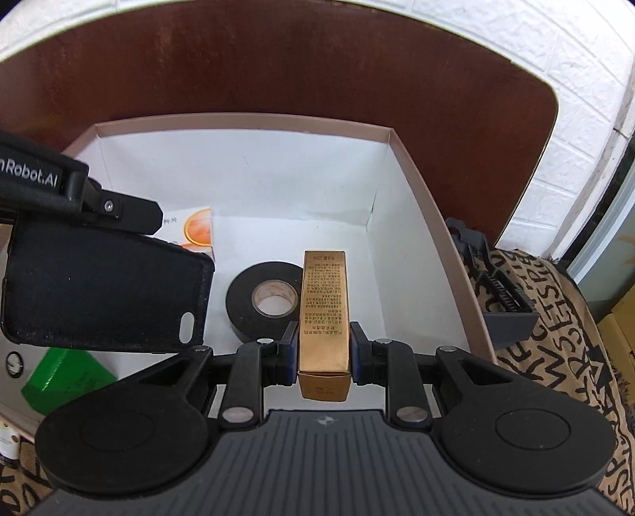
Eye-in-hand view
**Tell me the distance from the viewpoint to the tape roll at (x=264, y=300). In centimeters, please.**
Maybe 22.5 cm.

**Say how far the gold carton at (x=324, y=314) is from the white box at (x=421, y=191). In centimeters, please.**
Looks like 11.1 cm.

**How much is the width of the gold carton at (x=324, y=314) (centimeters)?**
2.1 cm or so.

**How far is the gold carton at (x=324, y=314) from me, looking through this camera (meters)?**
About 0.125 m.

